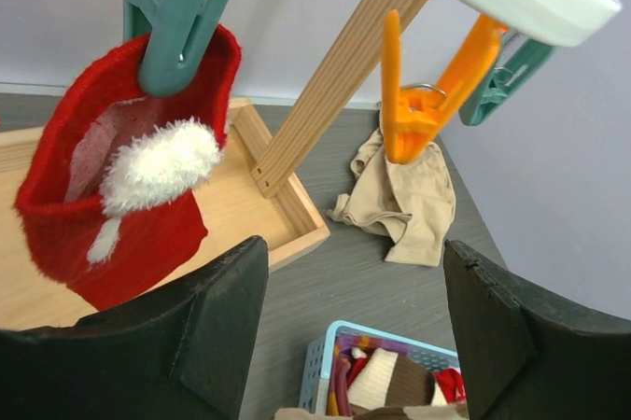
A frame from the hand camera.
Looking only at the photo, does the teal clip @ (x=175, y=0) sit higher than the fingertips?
yes

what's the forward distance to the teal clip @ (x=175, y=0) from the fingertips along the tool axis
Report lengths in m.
0.009

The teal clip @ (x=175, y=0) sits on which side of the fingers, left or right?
left

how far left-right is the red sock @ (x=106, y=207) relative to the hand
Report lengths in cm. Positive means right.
-5.3

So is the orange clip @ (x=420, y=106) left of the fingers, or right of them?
right

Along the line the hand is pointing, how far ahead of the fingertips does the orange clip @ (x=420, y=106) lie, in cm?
2.6

